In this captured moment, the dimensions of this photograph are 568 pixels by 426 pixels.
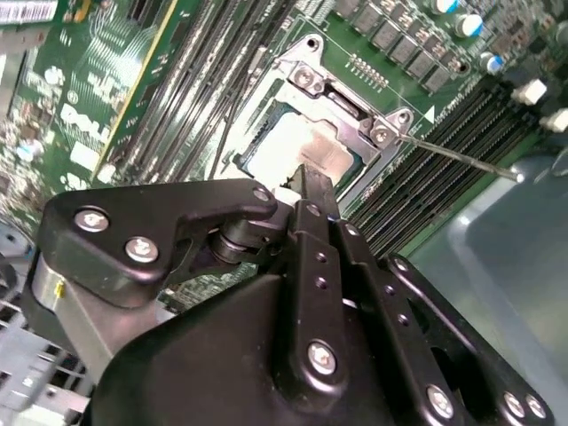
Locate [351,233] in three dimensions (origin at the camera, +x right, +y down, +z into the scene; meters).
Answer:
(0.025, 0.008, 0.127)

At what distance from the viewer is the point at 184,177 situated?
0.192 metres

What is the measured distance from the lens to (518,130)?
0.558 feet

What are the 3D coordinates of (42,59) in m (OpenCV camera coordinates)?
(-0.115, -0.072, 0.165)

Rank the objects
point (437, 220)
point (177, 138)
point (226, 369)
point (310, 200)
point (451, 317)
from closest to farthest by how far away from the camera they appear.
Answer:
point (226, 369)
point (451, 317)
point (310, 200)
point (177, 138)
point (437, 220)

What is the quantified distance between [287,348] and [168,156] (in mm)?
145

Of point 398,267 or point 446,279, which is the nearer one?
point 398,267

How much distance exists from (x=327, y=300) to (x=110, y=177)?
0.140 meters

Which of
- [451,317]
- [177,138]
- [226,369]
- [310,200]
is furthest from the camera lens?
[177,138]

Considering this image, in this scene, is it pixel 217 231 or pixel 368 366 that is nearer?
pixel 368 366

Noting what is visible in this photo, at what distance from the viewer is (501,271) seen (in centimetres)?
16.0

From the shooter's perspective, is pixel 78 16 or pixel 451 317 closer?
pixel 451 317

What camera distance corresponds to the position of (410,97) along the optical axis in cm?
16.7

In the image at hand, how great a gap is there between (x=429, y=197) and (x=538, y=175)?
0.168 ft

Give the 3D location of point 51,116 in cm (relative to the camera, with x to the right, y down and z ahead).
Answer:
(-11.9, -4.8, 18.0)

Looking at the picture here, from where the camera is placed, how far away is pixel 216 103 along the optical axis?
17.1 centimetres

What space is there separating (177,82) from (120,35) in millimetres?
32

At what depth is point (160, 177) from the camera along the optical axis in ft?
0.625

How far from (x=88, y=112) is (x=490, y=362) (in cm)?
19.8

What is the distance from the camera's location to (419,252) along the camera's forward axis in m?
0.210

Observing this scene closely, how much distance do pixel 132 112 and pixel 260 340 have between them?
12.4 cm

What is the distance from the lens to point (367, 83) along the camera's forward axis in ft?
0.541

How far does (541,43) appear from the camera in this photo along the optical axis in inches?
6.01
